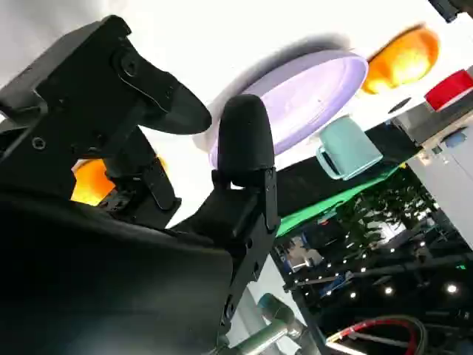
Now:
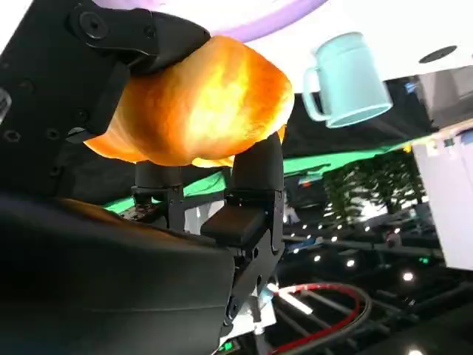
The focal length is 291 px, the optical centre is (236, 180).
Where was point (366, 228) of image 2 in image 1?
[392, 250]
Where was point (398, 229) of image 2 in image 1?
[423, 242]
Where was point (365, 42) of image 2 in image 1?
[351, 120]
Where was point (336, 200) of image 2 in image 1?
[353, 229]
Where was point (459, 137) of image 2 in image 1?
[444, 143]
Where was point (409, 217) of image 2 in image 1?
[430, 227]
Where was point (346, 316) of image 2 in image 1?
[405, 351]
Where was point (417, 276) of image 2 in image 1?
[461, 286]
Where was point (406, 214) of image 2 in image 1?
[425, 225]
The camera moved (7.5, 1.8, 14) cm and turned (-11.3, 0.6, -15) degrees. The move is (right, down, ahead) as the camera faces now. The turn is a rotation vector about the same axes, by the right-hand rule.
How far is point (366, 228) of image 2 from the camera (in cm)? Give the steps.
Match in image 1: (392, 250)
Lens distortion: small
Corrected for the turn = (392, 250) rotated by (11.3, -0.6, 15) degrees = (367, 227)
Disparity in x = 367 - 366 = 1 px, too small to triangulate
Depth: about 454.7 cm
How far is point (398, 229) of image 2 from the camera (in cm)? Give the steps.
Match in image 1: (423, 242)
Lens distortion: small
Corrected for the turn = (423, 242) rotated by (11.3, -0.6, 15) degrees = (398, 228)
Disparity in y = 228 - 229 = -1 px, too small to triangulate
Depth: about 425.0 cm
